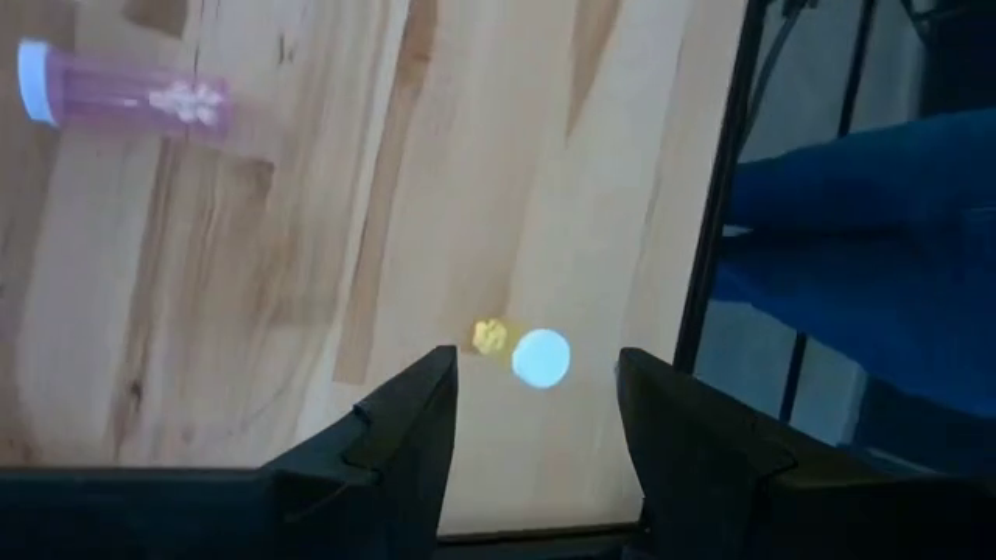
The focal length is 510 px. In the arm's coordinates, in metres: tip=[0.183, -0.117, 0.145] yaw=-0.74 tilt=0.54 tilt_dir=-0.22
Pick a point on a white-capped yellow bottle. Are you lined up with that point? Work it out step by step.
White-capped yellow bottle: at (531, 350)
Where the gripper would land: (375, 297)
Gap right in the image ≈ 0.060 m
Gap up in the image ≈ -0.024 m
Image right, in the arm's axes = (cos(yaw), sin(yaw)) = (cos(-0.74), sin(-0.74)) = (0.738, -0.674)
Image up, in the arm's axes = (-sin(yaw), cos(yaw)) = (0.674, 0.738)
Move = gap right * image right + gap up * image up = 0.060 * (0.738, -0.674) + (-0.024) * (0.674, 0.738) = (0.028, -0.058) m
Goal = tip + move = (0.183, -0.117) + (0.028, -0.058) = (0.211, -0.175) m
Distance to move = sqrt(0.028^2 + (-0.058)^2) = 0.064 m
Lined up (within 0.02 m)? 0.064 >= 0.02, so no
